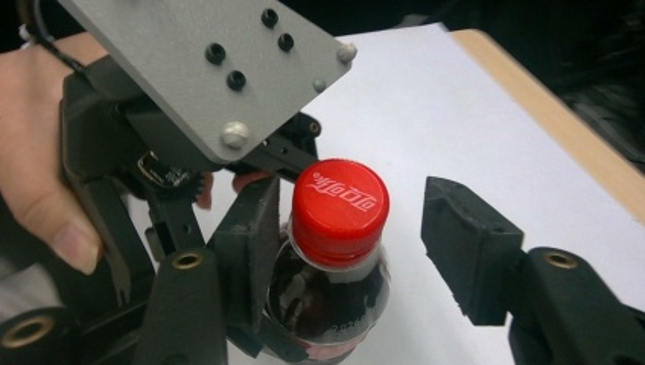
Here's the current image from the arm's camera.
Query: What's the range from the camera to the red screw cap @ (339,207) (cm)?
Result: 8.6 cm
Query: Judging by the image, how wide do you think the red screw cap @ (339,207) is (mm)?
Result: 25 mm
